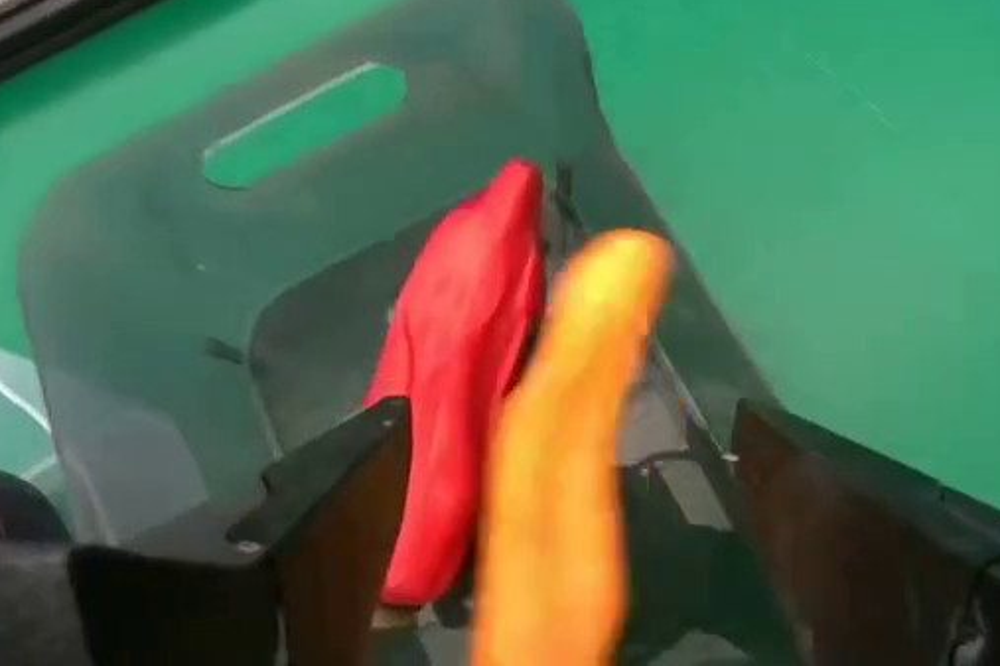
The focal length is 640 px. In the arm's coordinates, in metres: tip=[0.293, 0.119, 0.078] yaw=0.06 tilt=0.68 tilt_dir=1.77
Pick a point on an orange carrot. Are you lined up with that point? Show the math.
Orange carrot: at (569, 448)
Going straight down, the gripper lands at: (557, 449)
Error right in the image ≈ 0.002 m
Error up in the image ≈ 0.000 m
Image right, in the arm's axes = (cos(yaw), sin(yaw)) = (cos(0.06), sin(0.06)) = (0.998, 0.060)
Image up, in the arm's axes = (-sin(yaw), cos(yaw)) = (-0.060, 0.998)
Move = error right · image right + error up · image up = 0.002 · (0.998, 0.060) + 0.000 · (-0.060, 0.998) = (0.002, 0.000) m
New position = tip + move = (0.293, 0.119) + (0.002, 0.000) = (0.295, 0.119) m
Distance to move = √(0.002² + 0.000²) = 0.002 m
Lined up (within 0.02 m)? 0.002 < 0.02, so yes
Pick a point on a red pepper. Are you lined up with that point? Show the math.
Red pepper: at (460, 383)
Going straight down, the gripper lands at: (557, 449)
Error right in the image ≈ -0.022 m
Error up in the image ≈ 0.015 m
Image right, in the arm's axes = (cos(yaw), sin(yaw)) = (cos(0.06), sin(0.06)) = (0.998, 0.060)
Image up, in the arm's axes = (-sin(yaw), cos(yaw)) = (-0.060, 0.998)
Move = error right · image right + error up · image up = -0.022 · (0.998, 0.060) + 0.015 · (-0.060, 0.998) = (-0.023, 0.014) m
New position = tip + move = (0.293, 0.119) + (-0.023, 0.014) = (0.270, 0.133) m
Distance to move = √((-0.023)² + 0.014²) = 0.027 m
Lined up (within 0.02 m)? 0.027 ≥ 0.02, so no
